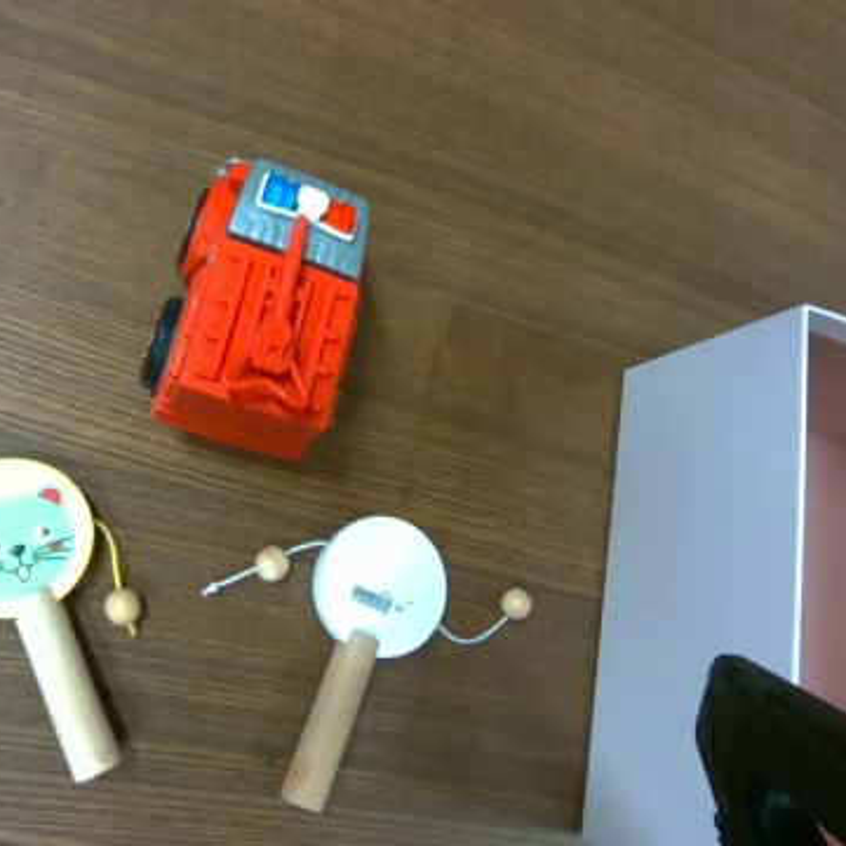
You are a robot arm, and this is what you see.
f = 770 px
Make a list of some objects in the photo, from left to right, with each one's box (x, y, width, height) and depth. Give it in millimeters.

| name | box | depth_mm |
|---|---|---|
| red toy truck | [141, 160, 228, 298] | 208 |
| wooden rattle drum | [280, 517, 251, 296] | 271 |

